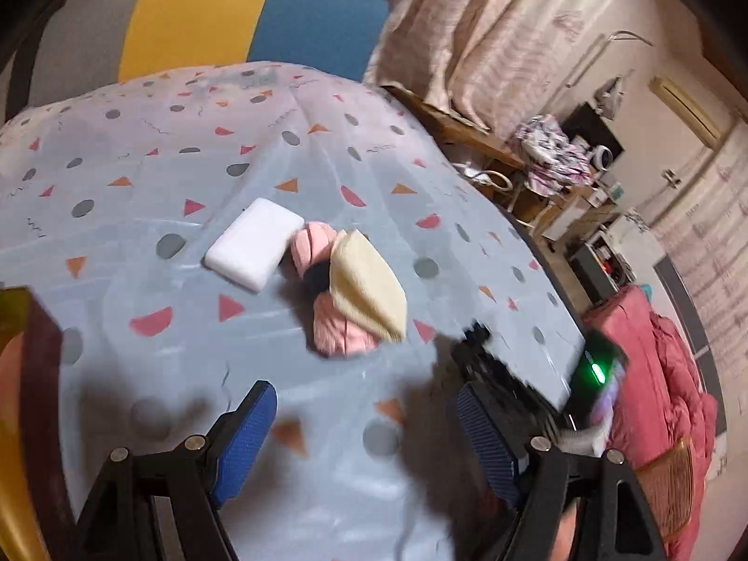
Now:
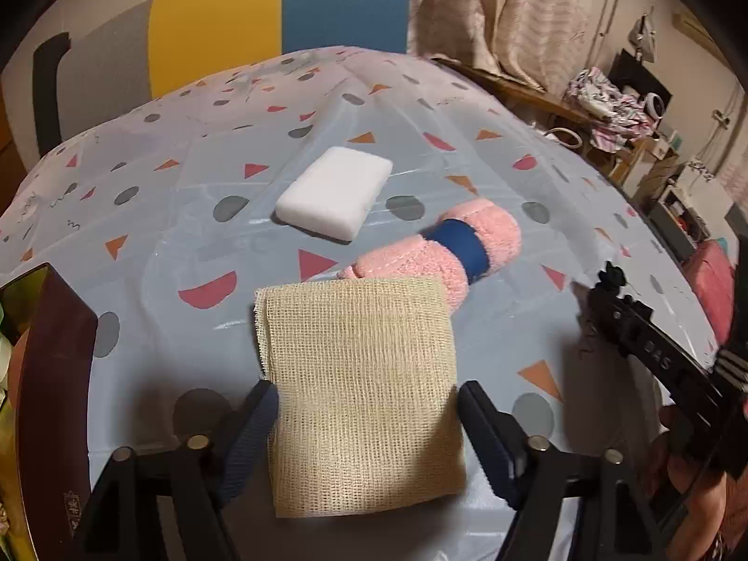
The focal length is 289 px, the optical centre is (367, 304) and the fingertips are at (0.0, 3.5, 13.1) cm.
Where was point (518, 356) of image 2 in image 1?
[376, 392]
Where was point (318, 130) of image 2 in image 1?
[252, 171]
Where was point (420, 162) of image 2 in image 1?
[329, 216]
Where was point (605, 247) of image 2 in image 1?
[484, 304]
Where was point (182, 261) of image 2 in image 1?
[131, 292]
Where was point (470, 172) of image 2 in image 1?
[373, 229]
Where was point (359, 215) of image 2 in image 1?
[266, 271]
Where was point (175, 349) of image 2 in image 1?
[128, 367]
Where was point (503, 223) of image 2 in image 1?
[386, 281]
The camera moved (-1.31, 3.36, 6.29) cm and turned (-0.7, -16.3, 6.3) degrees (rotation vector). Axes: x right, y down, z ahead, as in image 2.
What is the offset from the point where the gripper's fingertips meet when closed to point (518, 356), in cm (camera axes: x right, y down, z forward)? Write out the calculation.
Same point in image 1: (376, 392)
Lens distortion: too large to triangulate
Estimated depth: about 15.2 cm
Right of the camera: about 9.0 cm
Down from the camera: about 3.1 cm
From the fingertips = (right, down, depth) - fingertips = (9.0, 3.1, 15.2) - (0.0, 3.5, 13.1) = (9.0, -0.4, 2.1) cm
Between the fingers? no
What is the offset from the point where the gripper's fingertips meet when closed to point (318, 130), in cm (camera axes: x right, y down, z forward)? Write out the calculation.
Same point in image 1: (252, 171)
Lens distortion: too large to triangulate
Estimated depth: about 25.5 cm
Right of the camera: about -5.0 cm
Down from the camera: about -17.9 cm
From the fingertips = (right, down, depth) - fingertips = (-5.0, -17.9, 25.5) - (0.0, 3.5, 13.1) = (-5.0, -21.4, 12.4) cm
Between the fingers? no
